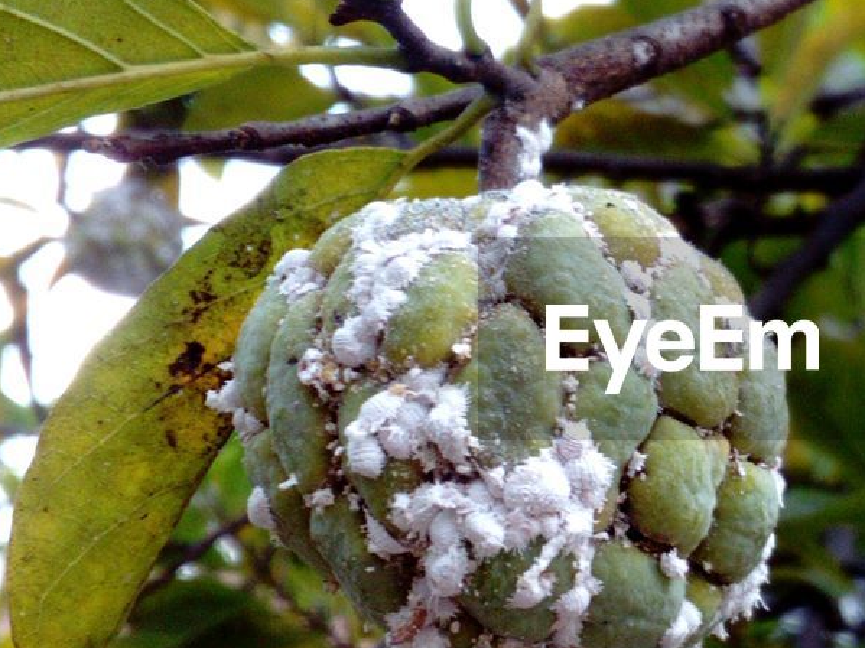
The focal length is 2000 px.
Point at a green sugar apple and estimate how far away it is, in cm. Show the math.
Location: (509, 442)
Edges: (282, 264), (747, 614)
Apparent span = √((747 − 282)² + (614 − 264)²) = 582 px
Physical span ≈ 7.0 cm
Depth = focal length × physical span ÷ apparent span = 2000 × 7.0 ÷ 582 = 24.1 cm
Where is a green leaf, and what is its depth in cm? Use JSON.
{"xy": [152, 427], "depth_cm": 27.0}
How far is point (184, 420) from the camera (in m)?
0.272
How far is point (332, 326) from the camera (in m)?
0.242
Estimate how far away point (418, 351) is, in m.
0.238
